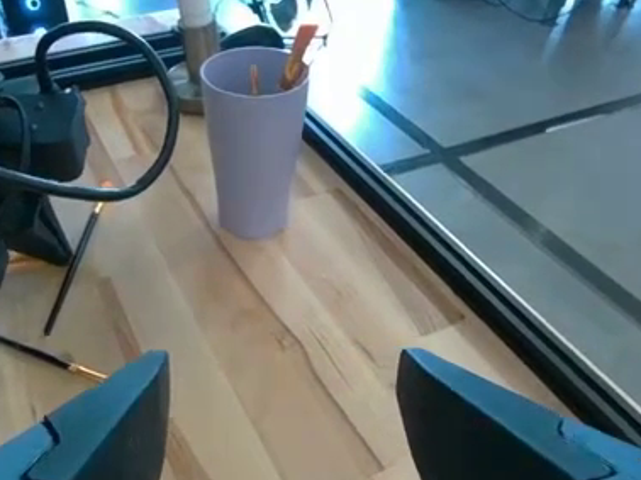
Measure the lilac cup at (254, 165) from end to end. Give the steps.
Physical size ≈ 14.3 cm
Edge pixels: (254, 48), (254, 238)
Apparent size = 238 - 48 = 190 px
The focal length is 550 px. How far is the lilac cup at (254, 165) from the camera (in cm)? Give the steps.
Depth = focal length * physical size / apparent size = 550 * 14.3 / 190 = 41.4 cm
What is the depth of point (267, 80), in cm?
41.6
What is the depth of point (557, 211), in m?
1.822
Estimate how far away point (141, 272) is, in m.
0.428
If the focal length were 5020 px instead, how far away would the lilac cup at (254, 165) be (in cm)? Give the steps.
Depth = focal length * physical size / apparent size = 5020 * 14.3 / 190 = 377.8 cm
